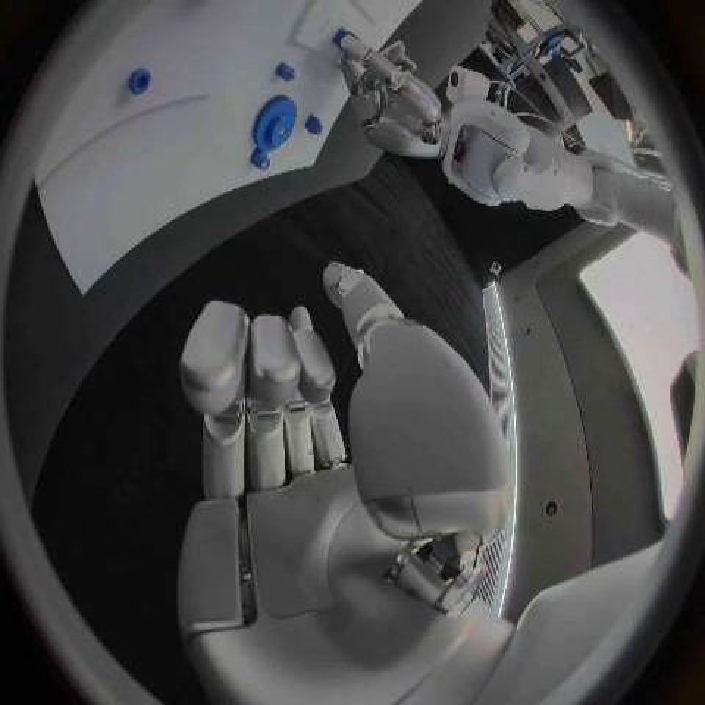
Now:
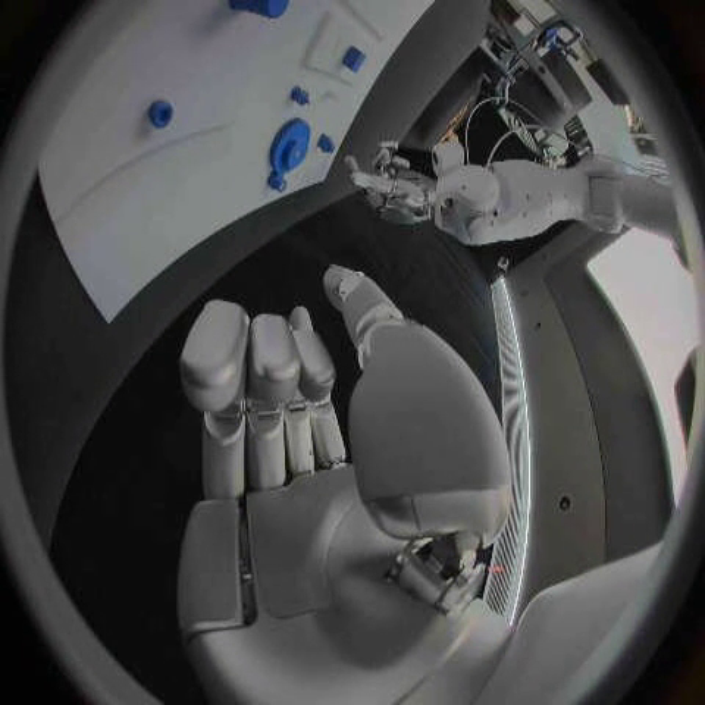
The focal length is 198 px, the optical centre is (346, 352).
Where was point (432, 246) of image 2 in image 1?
[425, 245]
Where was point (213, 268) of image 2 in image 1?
[193, 246]
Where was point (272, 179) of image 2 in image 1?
[255, 157]
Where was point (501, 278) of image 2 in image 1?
[493, 283]
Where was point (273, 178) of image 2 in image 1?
[257, 155]
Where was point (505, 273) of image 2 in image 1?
[497, 279]
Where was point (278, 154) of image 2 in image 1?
[261, 131]
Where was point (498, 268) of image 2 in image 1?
[490, 273]
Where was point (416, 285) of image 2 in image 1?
[407, 283]
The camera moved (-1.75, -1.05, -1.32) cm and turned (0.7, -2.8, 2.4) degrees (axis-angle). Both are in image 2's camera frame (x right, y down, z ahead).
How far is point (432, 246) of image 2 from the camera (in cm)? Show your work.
Same point in image 1: (425, 245)
Lens distortion: too large to triangulate
Depth by eye ≈ 151.4 cm
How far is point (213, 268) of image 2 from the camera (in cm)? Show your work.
Same point in image 1: (193, 246)
Lens distortion: too large to triangulate
Depth by eye ≈ 24.0 cm
